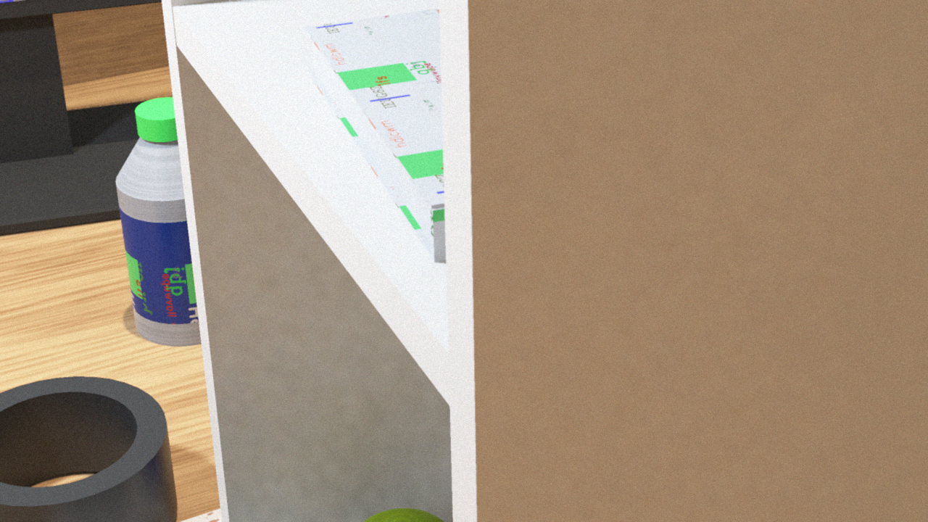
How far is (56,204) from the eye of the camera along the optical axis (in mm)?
1048

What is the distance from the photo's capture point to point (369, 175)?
45.5 centimetres

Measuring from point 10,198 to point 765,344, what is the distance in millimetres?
766

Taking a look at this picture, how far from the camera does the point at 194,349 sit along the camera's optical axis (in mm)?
911

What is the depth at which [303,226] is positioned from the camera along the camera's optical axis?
63.9cm

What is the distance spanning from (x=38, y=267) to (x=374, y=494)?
0.372 meters

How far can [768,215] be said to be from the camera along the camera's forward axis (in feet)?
1.220

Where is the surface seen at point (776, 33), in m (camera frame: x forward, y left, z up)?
(0.349, -0.068, 0.049)

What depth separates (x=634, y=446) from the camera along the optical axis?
0.388m

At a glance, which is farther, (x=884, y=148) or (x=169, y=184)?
(x=169, y=184)

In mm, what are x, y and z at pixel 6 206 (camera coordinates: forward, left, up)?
(1048, 297, 36)

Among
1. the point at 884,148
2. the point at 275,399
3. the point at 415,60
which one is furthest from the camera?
the point at 275,399

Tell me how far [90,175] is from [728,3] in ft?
2.645

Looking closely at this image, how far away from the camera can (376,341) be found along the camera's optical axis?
679 millimetres

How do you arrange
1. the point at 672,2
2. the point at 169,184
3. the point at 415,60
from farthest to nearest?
the point at 169,184
the point at 415,60
the point at 672,2

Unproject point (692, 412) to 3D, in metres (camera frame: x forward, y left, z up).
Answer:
(0.391, -0.055, -0.037)

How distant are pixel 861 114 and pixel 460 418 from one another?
0.380ft

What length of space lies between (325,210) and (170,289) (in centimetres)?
46.7

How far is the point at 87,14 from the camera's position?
13.100 ft

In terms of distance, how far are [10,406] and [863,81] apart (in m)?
0.525

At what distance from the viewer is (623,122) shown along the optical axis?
1.127ft

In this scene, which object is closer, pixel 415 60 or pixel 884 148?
pixel 884 148

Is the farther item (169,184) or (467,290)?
(169,184)
